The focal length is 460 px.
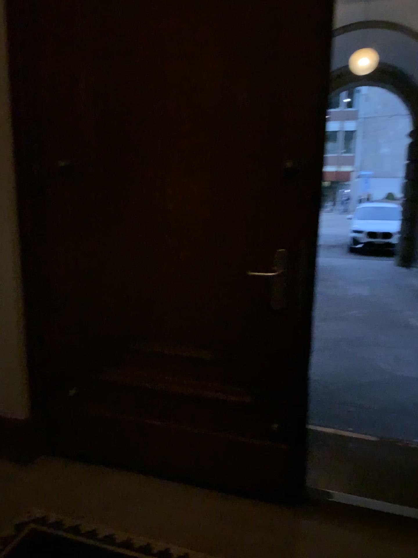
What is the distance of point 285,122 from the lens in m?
1.74

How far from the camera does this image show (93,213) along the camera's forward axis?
209cm

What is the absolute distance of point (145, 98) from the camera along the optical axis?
75.6 inches

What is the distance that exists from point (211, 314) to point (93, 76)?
113cm

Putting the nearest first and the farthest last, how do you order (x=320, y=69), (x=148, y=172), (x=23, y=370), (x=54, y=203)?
1. (x=320, y=69)
2. (x=148, y=172)
3. (x=54, y=203)
4. (x=23, y=370)

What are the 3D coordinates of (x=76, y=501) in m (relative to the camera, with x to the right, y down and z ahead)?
(-0.57, 0.99, 2.00)

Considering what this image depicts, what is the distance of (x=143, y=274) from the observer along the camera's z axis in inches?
81.6

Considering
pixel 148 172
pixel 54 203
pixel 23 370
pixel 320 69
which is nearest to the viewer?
pixel 320 69

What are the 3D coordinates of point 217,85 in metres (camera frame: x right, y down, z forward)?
(0.04, -0.74, 1.81)

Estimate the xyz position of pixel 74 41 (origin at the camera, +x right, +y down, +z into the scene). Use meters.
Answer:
(-0.57, -0.98, 1.96)

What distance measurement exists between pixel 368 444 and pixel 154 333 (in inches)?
50.9

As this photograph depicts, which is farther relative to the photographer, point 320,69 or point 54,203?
point 54,203

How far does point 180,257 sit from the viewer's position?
2.00 m

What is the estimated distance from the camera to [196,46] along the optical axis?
5.95 feet

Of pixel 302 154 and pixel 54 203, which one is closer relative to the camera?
pixel 302 154

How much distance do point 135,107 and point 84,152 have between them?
1.01ft

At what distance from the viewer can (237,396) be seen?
201cm

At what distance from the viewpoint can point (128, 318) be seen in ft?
7.00

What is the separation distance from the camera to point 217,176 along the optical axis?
6.16 ft

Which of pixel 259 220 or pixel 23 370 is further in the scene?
pixel 23 370

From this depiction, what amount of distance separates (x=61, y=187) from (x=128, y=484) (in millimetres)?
1398

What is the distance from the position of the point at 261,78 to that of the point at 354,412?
11.6 ft

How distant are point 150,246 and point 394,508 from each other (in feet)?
4.99
